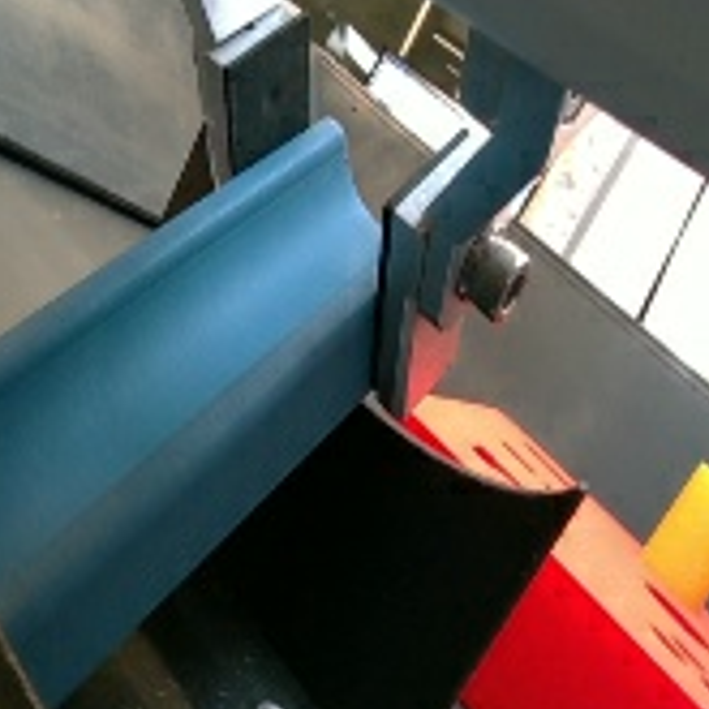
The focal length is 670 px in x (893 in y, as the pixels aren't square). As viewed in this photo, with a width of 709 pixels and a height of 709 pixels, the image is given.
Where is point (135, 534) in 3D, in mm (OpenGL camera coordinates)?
(-33, -20, -97)

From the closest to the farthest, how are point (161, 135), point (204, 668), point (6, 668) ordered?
point (6, 668)
point (204, 668)
point (161, 135)

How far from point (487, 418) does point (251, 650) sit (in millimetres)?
233

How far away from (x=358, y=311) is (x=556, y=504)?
0.164 ft

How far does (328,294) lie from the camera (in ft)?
0.41

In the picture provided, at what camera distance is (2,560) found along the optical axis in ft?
0.29

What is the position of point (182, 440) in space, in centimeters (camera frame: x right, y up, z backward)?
(-2.7, -1.0, -10.3)

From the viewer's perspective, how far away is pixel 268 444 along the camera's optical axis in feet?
0.38

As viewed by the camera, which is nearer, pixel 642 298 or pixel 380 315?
pixel 380 315

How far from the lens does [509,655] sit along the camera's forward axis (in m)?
0.22

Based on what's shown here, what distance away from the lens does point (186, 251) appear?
11.8 centimetres

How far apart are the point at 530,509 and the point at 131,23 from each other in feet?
1.24

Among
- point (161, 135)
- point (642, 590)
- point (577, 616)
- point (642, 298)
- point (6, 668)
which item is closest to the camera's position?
point (6, 668)

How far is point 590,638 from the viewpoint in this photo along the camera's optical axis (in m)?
0.21

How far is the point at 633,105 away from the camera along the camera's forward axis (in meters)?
0.07

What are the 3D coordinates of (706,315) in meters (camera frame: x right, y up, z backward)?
(0.307, 0.024, -0.612)

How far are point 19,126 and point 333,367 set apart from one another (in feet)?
0.90

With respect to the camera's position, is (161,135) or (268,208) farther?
(161,135)

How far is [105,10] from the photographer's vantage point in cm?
40.0

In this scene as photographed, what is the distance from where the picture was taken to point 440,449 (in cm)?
23.2

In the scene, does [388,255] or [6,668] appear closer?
[6,668]

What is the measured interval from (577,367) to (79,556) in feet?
1.71

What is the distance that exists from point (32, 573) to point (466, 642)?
3.52 inches
